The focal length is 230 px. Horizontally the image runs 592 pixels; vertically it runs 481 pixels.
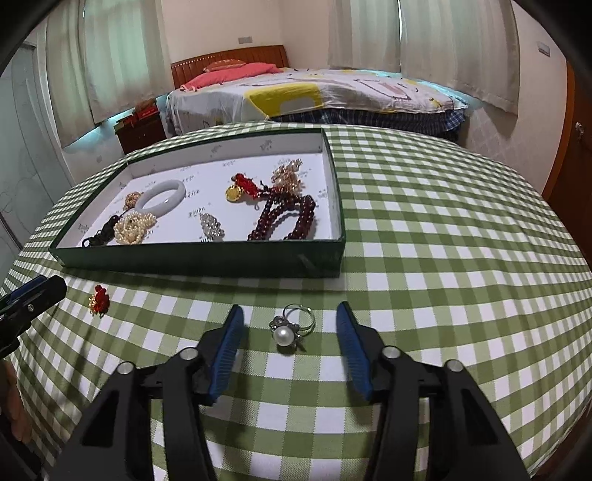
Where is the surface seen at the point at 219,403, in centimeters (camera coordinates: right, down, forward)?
(-3.7, 7.9, 9.8)

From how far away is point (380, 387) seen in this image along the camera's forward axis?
0.202ft

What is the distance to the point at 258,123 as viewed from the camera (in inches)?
18.05

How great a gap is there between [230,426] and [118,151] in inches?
107.13

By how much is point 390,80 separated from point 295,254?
1.431m

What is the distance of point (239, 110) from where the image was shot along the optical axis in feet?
1.580

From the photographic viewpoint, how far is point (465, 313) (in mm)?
115

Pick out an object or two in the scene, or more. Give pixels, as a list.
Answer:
- pearl ring [292,328]

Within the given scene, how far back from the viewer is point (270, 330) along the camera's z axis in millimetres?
122

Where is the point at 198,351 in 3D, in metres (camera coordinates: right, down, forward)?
(-0.034, 0.037, 0.074)

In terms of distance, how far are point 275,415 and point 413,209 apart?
0.664ft

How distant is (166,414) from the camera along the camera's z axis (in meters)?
0.046

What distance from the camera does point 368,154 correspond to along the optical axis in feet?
0.913

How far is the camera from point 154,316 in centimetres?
13.6

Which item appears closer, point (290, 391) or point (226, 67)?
point (290, 391)

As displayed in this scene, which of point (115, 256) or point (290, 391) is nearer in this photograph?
point (290, 391)

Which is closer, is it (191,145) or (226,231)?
(226,231)

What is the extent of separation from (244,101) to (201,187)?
0.357 meters
